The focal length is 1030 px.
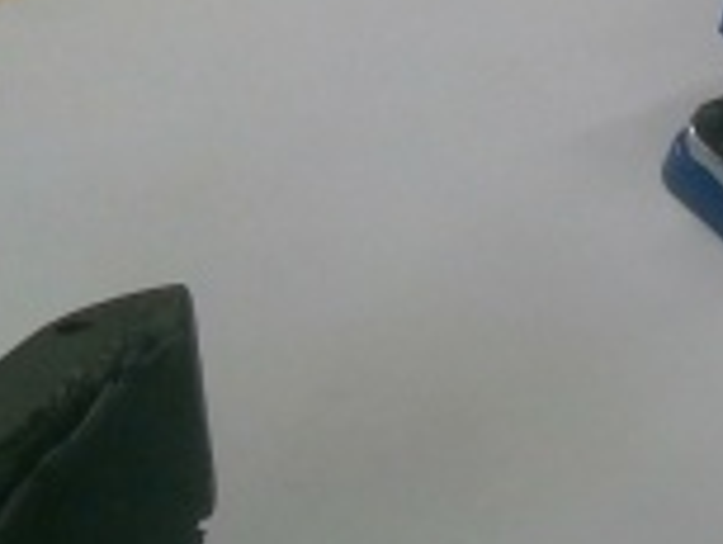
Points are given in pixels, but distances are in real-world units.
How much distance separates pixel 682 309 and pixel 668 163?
0.050 meters

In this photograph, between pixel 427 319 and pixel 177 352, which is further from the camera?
pixel 427 319

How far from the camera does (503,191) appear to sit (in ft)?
0.862

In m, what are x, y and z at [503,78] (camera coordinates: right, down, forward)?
(0.043, -0.058, 0.303)

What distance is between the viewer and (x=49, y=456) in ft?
0.244

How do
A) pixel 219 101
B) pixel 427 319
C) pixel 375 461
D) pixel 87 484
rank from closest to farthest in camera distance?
pixel 87 484 → pixel 375 461 → pixel 427 319 → pixel 219 101

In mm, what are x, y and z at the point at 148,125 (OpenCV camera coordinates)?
(-57, -41, 300)

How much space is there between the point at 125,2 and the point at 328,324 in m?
0.175

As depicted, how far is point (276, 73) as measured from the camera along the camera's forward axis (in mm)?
317

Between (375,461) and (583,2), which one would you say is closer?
(375,461)

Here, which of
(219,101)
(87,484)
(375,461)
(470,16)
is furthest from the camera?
(470,16)

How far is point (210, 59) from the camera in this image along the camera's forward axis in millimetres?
326

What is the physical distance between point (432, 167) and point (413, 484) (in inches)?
3.99

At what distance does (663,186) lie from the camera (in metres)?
0.257

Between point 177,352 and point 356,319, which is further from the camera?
point 356,319

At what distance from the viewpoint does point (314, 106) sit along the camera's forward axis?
0.301 m

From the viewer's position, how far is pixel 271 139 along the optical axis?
0.950ft

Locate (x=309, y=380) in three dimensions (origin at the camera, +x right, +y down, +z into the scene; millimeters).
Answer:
(-10, 23, 222)

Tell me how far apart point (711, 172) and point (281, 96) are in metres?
0.128

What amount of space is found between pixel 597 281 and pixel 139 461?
0.165 metres

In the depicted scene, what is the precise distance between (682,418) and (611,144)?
9.8cm

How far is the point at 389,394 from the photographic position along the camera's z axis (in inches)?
8.50

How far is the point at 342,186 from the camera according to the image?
0.888ft
